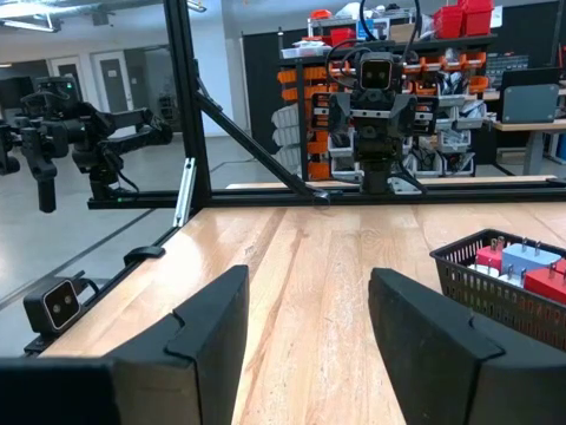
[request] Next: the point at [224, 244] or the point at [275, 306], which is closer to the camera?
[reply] point at [275, 306]
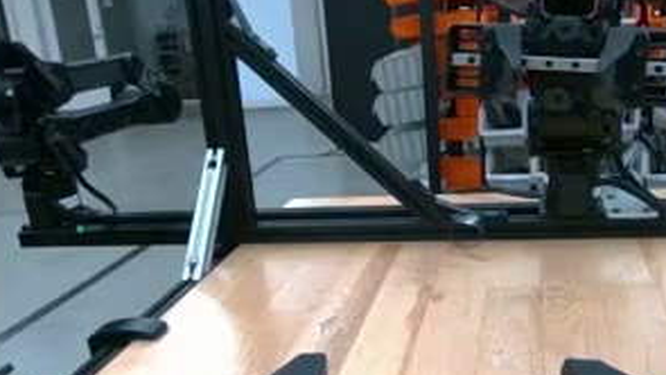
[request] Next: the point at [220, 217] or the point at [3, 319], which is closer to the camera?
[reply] point at [220, 217]
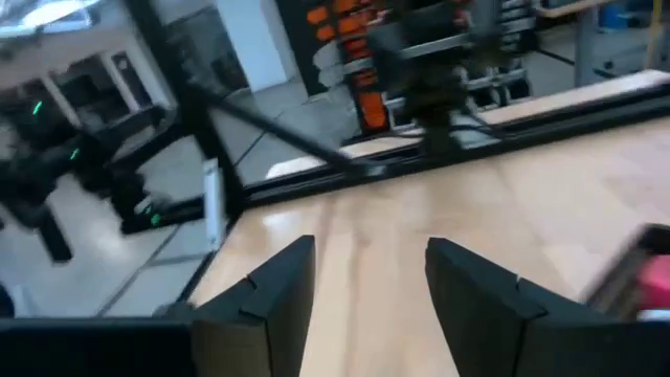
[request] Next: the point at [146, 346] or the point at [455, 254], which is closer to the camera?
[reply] point at [146, 346]
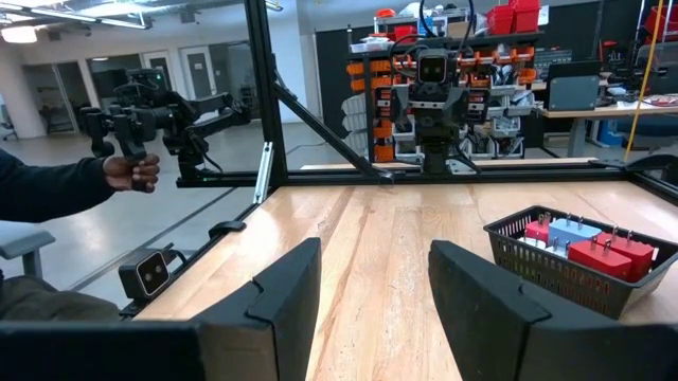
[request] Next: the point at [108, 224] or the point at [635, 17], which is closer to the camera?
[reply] point at [108, 224]
